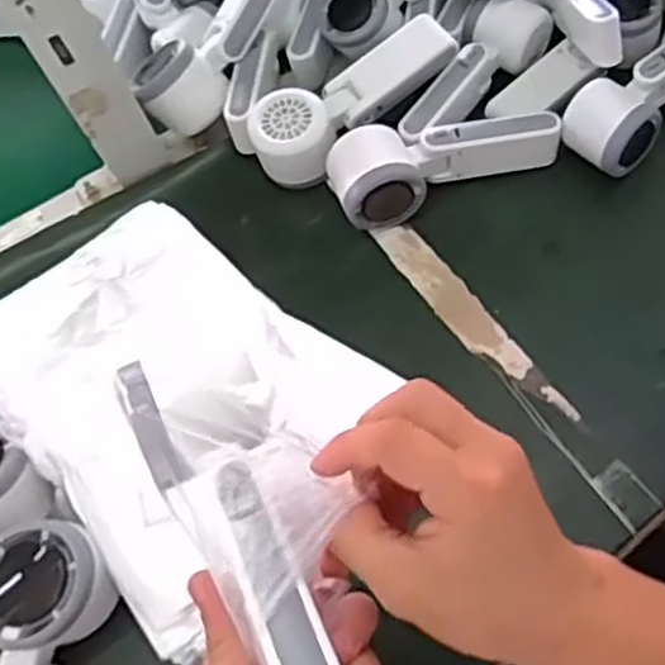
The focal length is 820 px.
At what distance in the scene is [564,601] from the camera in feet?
1.115

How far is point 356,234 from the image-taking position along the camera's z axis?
0.589 metres

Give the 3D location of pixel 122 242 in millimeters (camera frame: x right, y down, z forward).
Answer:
(-129, -61, 548)

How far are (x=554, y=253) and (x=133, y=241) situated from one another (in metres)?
0.280

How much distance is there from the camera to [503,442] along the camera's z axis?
1.151 feet

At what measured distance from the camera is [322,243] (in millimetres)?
591

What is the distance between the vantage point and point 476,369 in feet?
1.730

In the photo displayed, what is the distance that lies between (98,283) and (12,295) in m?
0.049

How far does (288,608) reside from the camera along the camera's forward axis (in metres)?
0.347

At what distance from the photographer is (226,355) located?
0.395 metres

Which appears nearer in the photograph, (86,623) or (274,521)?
(274,521)

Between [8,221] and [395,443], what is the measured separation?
448 mm

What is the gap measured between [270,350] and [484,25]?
348mm

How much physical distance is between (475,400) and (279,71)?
0.318 m

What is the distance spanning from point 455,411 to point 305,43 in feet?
1.270

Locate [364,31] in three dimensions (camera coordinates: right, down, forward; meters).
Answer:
(0.024, -0.234, 0.612)

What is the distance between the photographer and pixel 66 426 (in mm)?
496

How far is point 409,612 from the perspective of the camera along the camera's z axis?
349 mm

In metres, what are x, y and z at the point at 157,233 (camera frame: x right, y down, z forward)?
(-0.108, -0.067, 0.548)
